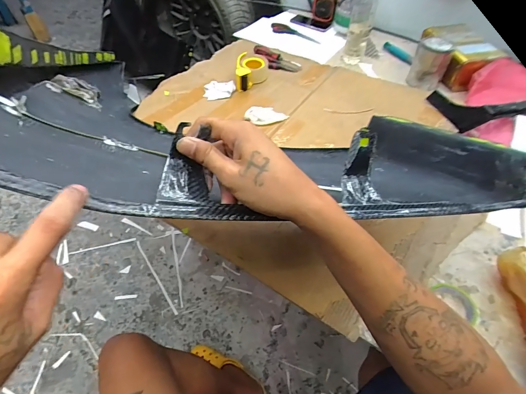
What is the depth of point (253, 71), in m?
1.011
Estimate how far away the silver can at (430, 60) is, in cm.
105.5
